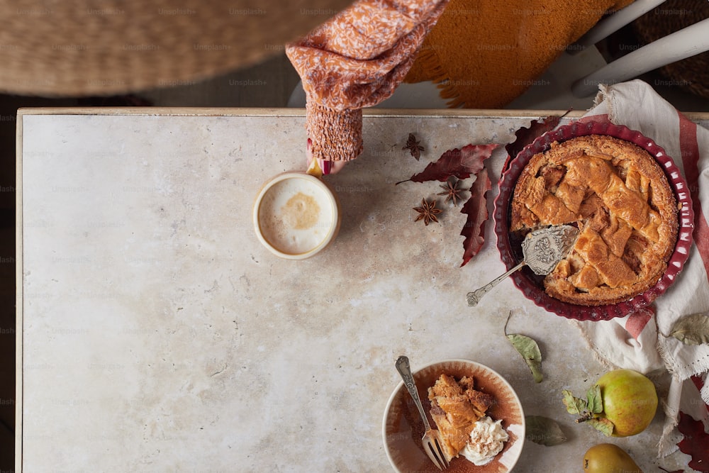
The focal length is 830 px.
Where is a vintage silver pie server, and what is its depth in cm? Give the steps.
Pixel: (537, 254)
Opposite edges: (469, 301), (575, 227)
Size in pixels = sqrt((575 - 469)^2 + (301 - 227)^2) = 129 px
Physical size ≈ 17.2 cm
Distance from the camera = focal length * physical size / size in pixels = 830 * 17.2 / 129 = 110.7 cm
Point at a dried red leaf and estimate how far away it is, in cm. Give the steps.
Pixel: (476, 216)
Opposite edges: (464, 265), (483, 167)
Size in pixels = sqrt((483 - 464)^2 + (265 - 167)^2) = 100 px
Physical size ≈ 14.4 cm
Distance from the camera = focal length * physical size / size in pixels = 830 * 14.4 / 100 = 119.5 cm
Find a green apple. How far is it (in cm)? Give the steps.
Pixel: (616, 403)
Opposite edges: (566, 408), (656, 399)
Size in pixels = sqrt((656 - 566)^2 + (408 - 399)^2) = 90 px
Physical size ≈ 12.5 cm
Distance from the camera = focal length * physical size / size in pixels = 830 * 12.5 / 90 = 115.3 cm
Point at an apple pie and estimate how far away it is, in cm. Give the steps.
Pixel: (600, 217)
Opposite edges: (558, 143), (641, 291)
Size in pixels = sqrt((641 - 558)^2 + (291 - 143)^2) = 170 px
Physical size ≈ 22.5 cm
Distance from the camera = focal length * physical size / size in pixels = 830 * 22.5 / 170 = 109.9 cm
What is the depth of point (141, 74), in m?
0.526
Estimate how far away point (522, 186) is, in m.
1.098
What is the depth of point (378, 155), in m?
1.196
